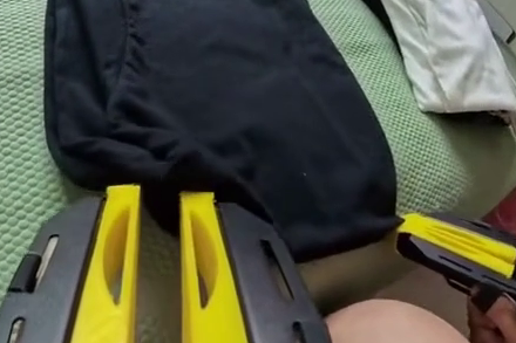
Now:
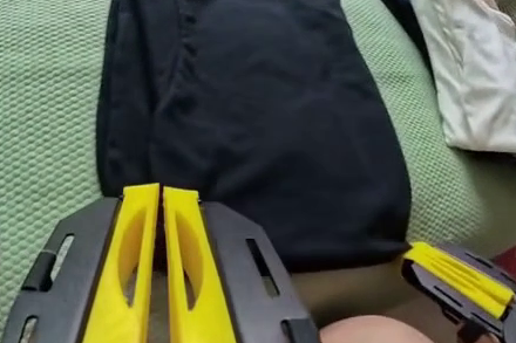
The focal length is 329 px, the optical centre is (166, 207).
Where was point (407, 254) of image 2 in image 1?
[401, 228]
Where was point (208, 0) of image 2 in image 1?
out of view
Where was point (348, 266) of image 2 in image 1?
[340, 250]
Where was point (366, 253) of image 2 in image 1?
[360, 233]
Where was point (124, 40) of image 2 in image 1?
[65, 37]
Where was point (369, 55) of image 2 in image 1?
[329, 26]
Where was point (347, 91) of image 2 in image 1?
[312, 65]
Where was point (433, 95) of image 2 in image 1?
[399, 61]
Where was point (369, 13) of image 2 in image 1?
out of view
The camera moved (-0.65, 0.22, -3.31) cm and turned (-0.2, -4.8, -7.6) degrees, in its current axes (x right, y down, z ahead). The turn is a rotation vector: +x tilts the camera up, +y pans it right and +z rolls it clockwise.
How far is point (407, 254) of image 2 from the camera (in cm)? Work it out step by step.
Same point in image 1: (401, 228)
Lens distortion: too large to triangulate
Depth: about 28.8 cm
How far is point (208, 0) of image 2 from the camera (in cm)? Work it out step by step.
Same point in image 1: out of view, so can't triangulate
Depth: about 38.3 cm
